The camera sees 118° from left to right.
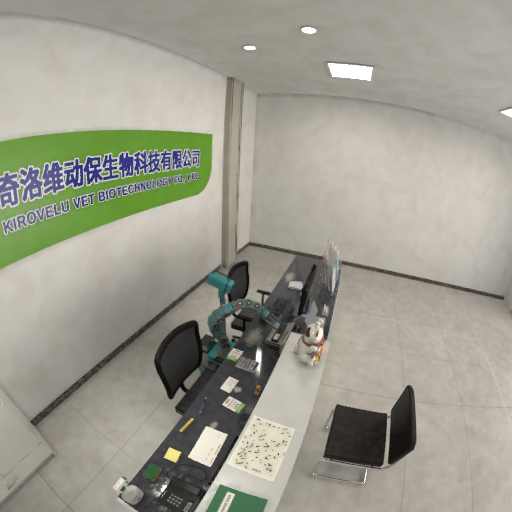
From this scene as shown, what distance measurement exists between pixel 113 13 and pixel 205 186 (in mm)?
2757

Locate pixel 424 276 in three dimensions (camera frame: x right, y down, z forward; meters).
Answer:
(3.670, 0.447, 4.564)

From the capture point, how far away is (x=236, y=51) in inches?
90.04

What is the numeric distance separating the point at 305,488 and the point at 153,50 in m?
4.44

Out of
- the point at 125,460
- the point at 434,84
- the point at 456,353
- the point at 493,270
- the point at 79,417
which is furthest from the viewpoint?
the point at 493,270

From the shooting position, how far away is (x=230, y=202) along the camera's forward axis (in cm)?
438.6

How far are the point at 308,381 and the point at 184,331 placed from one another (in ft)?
2.99

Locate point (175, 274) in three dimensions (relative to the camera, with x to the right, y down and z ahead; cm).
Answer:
(-115.7, 26.6, 345.0)

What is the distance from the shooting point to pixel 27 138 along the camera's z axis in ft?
3.75

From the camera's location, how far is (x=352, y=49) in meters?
1.87

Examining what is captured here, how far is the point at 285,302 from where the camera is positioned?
248.3 cm

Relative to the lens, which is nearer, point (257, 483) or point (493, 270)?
point (257, 483)

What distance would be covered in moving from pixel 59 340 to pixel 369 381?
3277mm

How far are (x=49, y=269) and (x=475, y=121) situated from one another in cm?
638.9

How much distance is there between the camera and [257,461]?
85.3cm

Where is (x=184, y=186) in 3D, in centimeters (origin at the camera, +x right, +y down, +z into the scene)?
(-96.5, -93.8, 318.3)

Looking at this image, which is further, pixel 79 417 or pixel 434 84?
pixel 434 84

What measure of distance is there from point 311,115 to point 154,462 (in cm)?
543.5

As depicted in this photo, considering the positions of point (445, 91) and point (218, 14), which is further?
point (445, 91)

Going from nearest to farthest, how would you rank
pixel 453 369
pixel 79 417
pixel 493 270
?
1. pixel 79 417
2. pixel 453 369
3. pixel 493 270

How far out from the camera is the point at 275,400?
1.19 metres

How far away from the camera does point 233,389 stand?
1.51 meters

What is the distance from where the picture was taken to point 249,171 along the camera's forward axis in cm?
509.3
